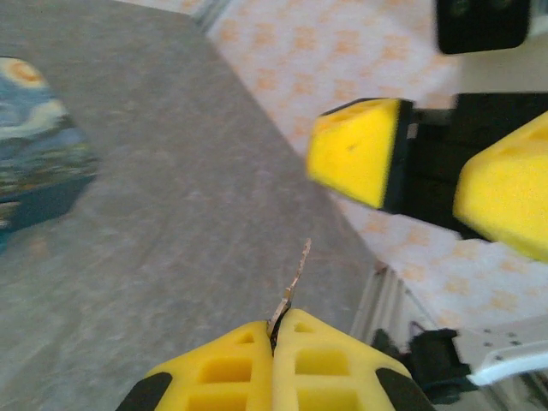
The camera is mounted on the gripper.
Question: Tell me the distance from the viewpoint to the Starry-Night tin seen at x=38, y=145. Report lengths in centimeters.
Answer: About 27.0 cm.

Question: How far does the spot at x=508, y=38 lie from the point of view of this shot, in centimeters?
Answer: About 14.7 cm.

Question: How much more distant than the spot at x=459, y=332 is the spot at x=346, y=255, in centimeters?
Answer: About 22.1 cm.

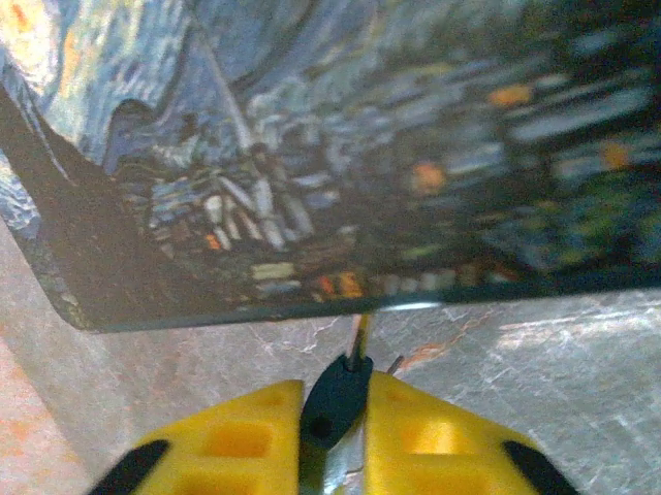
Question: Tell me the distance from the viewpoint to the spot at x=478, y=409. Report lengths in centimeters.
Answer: About 13.9 cm.

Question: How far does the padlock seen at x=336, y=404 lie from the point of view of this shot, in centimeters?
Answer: About 8.2 cm.

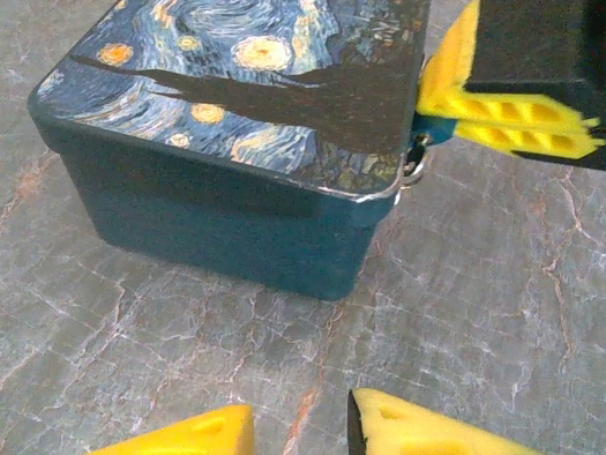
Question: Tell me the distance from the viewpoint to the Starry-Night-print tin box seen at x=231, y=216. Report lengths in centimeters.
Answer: About 16.5 cm.

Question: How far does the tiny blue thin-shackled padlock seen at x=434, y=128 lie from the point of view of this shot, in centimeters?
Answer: About 17.5 cm.

